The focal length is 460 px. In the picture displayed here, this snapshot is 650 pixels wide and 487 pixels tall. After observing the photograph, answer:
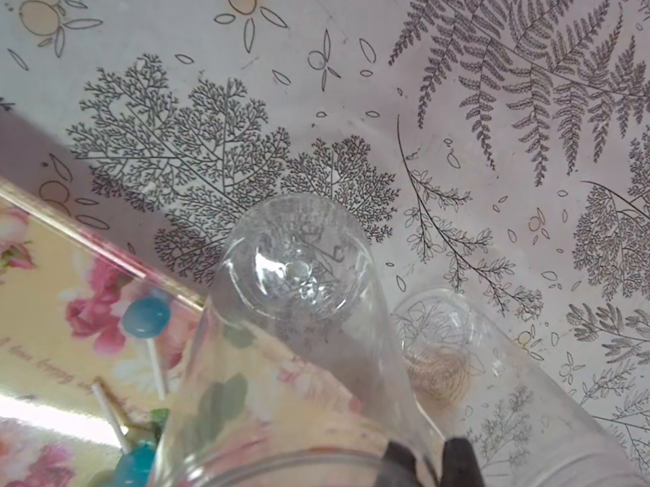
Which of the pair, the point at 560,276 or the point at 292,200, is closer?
the point at 292,200

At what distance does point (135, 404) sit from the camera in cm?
20.5

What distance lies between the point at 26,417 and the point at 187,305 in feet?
0.215

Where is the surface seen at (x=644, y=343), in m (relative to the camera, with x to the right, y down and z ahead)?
(0.209, 0.062, 0.266)

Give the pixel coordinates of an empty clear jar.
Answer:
(275, 376)

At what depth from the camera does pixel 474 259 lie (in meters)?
0.221

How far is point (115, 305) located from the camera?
19.3 centimetres

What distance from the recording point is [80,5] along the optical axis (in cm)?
16.5

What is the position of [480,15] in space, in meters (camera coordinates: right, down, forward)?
(0.068, -0.094, 0.186)

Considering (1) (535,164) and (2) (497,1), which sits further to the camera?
(1) (535,164)

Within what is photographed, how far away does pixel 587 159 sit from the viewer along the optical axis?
0.712 feet

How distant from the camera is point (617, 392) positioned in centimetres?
27.3

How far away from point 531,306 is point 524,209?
0.178 feet

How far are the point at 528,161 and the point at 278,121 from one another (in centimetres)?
12.2

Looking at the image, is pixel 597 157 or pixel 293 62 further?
pixel 597 157

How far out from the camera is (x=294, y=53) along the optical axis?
179mm

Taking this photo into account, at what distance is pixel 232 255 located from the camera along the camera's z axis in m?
0.194

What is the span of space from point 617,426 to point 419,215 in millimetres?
214
